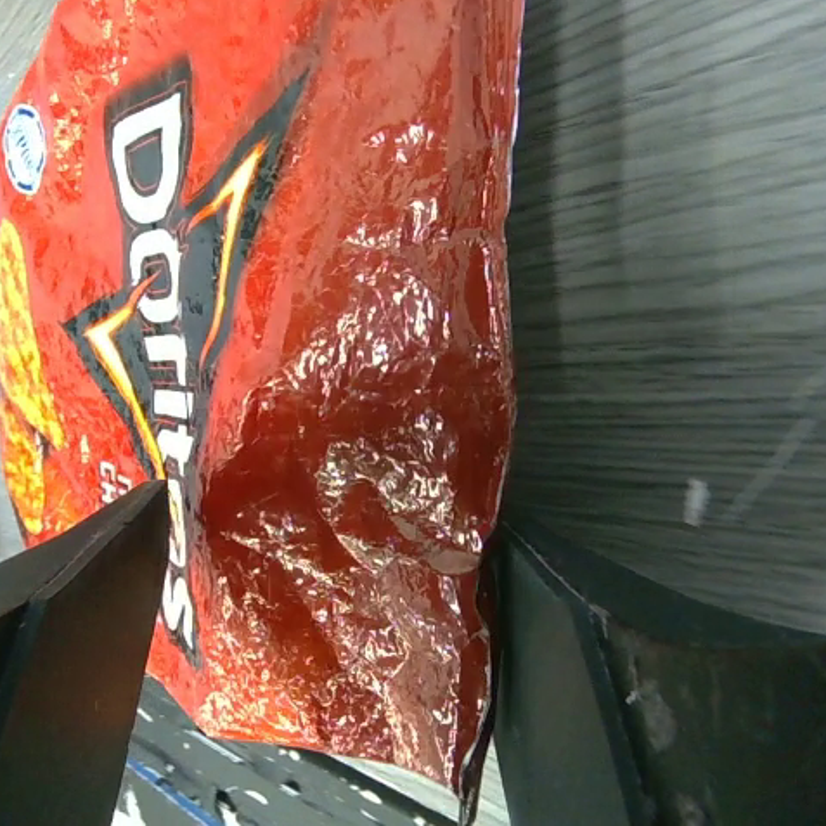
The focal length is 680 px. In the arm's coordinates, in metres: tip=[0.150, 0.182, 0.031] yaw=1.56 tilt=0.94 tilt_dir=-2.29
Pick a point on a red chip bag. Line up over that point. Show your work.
Red chip bag: at (245, 198)
Spot straight below the gripper: (311, 499)
Error right in the picture ≈ -0.002 m
Error up in the picture ≈ 0.063 m
Picture right, in the arm's axes = (cos(yaw), sin(yaw)) = (cos(1.56), sin(1.56)) = (0.011, 1.000)
Picture up, in the arm's axes = (-sin(yaw), cos(yaw)) = (-1.000, 0.011)
Move = error right · picture right + error up · picture up = -0.002 · (0.011, 1.000) + 0.063 · (-1.000, 0.011) = (-0.063, -0.001) m
Goal = tip + move = (0.150, 0.182) + (-0.063, -0.001) = (0.087, 0.181) m
Distance to move = √((-0.063)² + (-0.001)²) = 0.063 m
Already lined up (within 0.02 m)? 0.063 ≥ 0.02, so no
